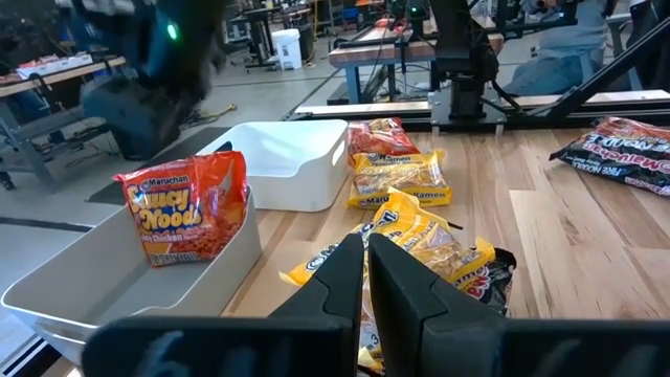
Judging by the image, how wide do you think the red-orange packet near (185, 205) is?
Roughly 12.8 cm.

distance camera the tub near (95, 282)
33.6 cm, roughly.

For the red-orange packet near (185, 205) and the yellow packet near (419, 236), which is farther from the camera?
The red-orange packet, it's more distant.

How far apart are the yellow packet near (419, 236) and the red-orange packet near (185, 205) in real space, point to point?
Estimated: 24.3 cm.

